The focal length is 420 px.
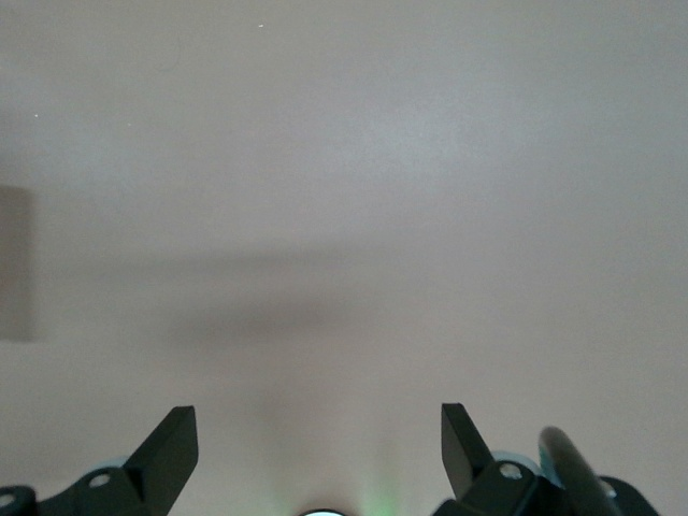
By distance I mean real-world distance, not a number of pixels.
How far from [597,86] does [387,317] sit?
452 mm

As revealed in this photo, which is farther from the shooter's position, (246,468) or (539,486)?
(246,468)

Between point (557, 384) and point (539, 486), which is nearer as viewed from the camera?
point (539, 486)

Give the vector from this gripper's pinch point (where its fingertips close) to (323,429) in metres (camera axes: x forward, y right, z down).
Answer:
(0.522, -0.028, 0.221)

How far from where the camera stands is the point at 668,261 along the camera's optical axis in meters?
0.63

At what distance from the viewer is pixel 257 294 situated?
2.132 ft

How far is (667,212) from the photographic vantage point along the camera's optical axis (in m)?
0.61

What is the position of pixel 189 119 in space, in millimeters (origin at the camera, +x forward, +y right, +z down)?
(608, -231, -205)

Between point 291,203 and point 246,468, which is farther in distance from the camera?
point 246,468

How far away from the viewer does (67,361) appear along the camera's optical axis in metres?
0.68

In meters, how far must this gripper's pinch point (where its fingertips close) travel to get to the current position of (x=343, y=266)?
0.48

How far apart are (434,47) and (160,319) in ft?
1.91

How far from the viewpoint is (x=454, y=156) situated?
609 mm

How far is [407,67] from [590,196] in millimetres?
330

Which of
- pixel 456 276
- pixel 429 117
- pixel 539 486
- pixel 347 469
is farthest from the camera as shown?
pixel 347 469

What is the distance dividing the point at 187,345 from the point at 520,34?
68.1cm

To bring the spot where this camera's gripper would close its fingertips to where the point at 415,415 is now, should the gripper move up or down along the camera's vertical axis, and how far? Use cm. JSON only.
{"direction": "down", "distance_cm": 19.5}

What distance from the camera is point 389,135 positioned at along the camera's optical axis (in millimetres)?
606

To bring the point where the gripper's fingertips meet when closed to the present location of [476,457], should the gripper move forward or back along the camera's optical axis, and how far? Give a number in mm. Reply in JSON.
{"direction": "back", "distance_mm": 49}

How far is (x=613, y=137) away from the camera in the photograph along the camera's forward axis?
1.965 ft

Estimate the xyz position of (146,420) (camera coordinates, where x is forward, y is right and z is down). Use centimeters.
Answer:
(69.0, -33.4, 27.0)

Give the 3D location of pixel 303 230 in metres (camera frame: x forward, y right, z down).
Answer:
(0.632, -0.065, -0.044)

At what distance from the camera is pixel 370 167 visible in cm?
61.4

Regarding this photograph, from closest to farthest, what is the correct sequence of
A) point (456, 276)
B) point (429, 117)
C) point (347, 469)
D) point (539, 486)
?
1. point (539, 486)
2. point (429, 117)
3. point (456, 276)
4. point (347, 469)

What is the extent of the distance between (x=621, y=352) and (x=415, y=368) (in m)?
0.33

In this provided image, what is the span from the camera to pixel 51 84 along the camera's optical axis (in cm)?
60.3

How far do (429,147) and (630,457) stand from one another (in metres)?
0.61
